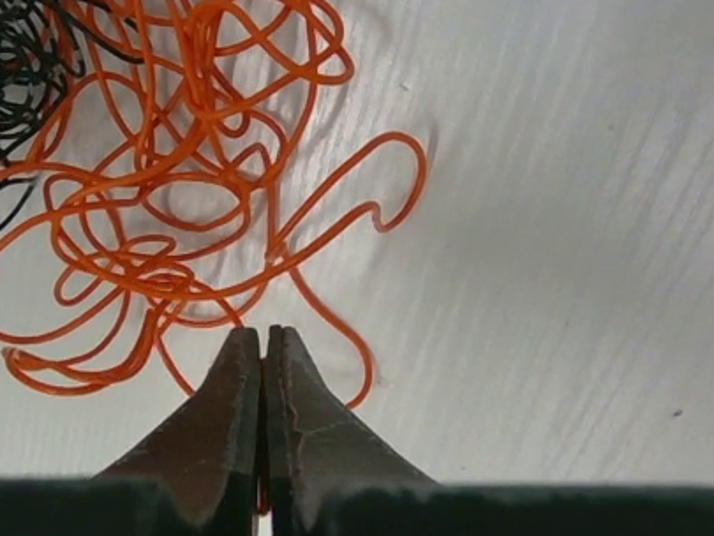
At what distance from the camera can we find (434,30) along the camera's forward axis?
0.17 meters

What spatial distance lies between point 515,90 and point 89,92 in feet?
0.35

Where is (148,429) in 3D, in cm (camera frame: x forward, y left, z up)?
(22.8, 6.4, -4.9)

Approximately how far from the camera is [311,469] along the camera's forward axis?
0.08 metres

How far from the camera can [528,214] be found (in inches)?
7.16

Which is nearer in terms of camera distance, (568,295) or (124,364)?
(568,295)

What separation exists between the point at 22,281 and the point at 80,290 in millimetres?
20

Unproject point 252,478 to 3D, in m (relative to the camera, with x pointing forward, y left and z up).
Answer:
(0.079, 0.011, -0.022)

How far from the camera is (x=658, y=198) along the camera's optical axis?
6.88 inches

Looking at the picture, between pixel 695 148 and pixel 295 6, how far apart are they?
3.66 inches

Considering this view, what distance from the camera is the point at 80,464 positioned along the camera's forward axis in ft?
0.78

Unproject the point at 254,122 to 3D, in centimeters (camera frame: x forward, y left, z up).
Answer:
(18.8, 2.6, 3.6)

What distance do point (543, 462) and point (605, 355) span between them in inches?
1.33

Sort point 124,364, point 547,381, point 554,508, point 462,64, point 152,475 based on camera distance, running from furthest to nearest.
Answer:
1. point 124,364
2. point 547,381
3. point 462,64
4. point 152,475
5. point 554,508

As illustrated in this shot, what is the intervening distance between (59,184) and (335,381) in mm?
95

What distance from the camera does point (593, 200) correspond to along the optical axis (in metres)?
0.18

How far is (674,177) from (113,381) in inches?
6.22

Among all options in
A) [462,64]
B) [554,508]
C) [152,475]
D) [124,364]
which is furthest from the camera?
[124,364]

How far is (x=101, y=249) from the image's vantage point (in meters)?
0.20

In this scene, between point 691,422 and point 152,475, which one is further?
point 691,422

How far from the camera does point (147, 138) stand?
0.19 m

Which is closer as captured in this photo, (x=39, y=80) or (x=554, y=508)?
(x=554, y=508)

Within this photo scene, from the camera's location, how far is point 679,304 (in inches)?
7.14
